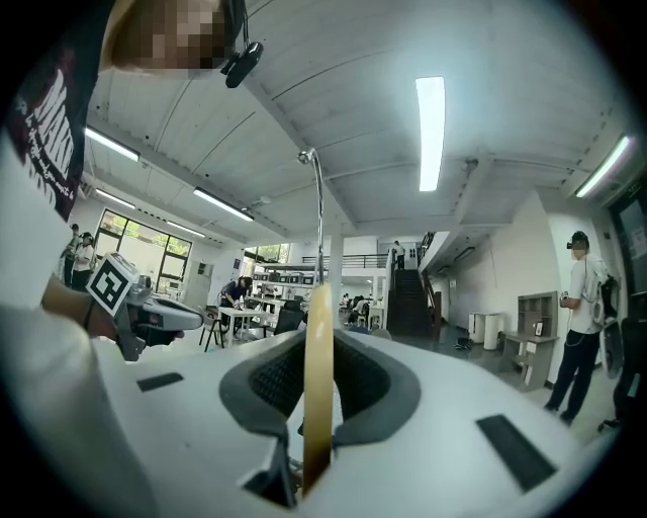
The extra depth of the surface at (235, 340) over the surface at (361, 149) is 1.43 m.
The surface at (359, 315) is at a depth of 4.92 m.
The surface at (335, 194) is at a depth of 2.18 m.
From the surface at (335, 198) to the surface at (416, 205) it is 1.43 m.
